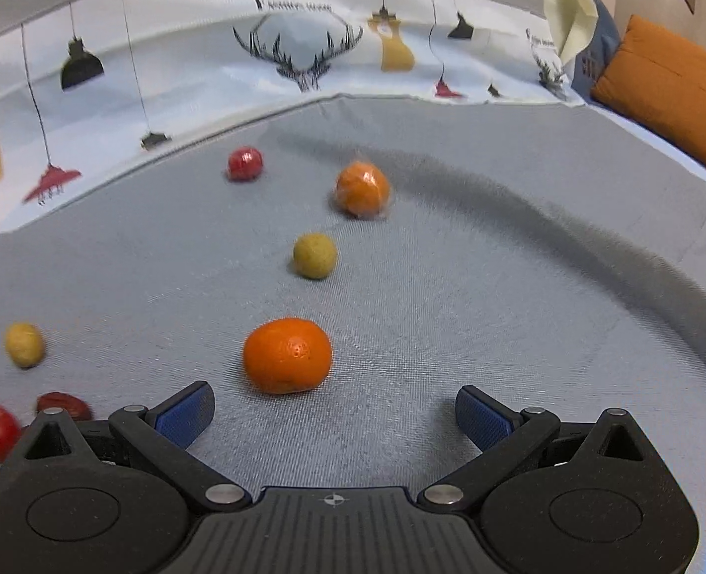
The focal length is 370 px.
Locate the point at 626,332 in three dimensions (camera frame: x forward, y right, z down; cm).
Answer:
(17.9, 16.5, 2.6)

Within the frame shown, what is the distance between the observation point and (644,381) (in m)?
0.15

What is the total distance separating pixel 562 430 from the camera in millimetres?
81

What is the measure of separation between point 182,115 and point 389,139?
0.26m

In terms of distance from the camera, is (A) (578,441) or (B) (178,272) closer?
(A) (578,441)

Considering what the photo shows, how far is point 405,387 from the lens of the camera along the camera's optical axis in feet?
0.51

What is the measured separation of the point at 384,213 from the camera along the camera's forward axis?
10.23 inches

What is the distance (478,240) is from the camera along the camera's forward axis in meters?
0.24

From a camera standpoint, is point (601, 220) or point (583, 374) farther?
point (601, 220)

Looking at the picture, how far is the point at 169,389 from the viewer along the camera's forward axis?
5.90 inches

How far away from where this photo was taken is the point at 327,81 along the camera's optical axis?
0.48 metres

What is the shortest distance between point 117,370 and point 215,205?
0.503ft

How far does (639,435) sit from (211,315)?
0.19 m

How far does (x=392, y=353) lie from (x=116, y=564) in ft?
0.48

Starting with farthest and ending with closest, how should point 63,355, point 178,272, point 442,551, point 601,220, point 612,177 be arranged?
point 612,177, point 601,220, point 178,272, point 63,355, point 442,551

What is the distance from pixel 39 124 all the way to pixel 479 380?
0.52m

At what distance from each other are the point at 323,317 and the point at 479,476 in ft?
0.43

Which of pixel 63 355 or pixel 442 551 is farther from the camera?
pixel 63 355

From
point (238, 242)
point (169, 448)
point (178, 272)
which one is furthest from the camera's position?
point (238, 242)

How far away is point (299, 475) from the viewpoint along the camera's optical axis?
0.410ft

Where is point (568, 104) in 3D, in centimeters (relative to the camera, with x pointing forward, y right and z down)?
(65.6, 48.3, -40.8)

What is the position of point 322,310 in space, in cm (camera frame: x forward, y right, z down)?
(19.0, -1.5, 1.2)

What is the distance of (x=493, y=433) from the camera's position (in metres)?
0.10
